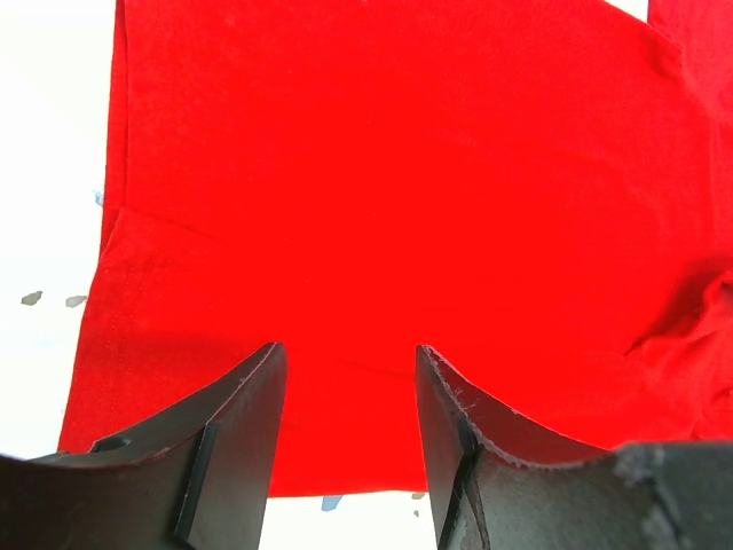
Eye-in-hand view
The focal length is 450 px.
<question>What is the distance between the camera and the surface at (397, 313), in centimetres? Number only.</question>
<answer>27.0</answer>
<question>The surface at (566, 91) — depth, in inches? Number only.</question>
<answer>12.3</answer>
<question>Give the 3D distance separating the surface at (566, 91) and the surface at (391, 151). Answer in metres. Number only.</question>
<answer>0.148</answer>
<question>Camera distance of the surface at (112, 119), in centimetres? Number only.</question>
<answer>20.4</answer>
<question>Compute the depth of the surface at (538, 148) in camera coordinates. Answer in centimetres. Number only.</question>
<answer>30.7</answer>
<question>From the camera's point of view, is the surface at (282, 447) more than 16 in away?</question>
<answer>nope</answer>
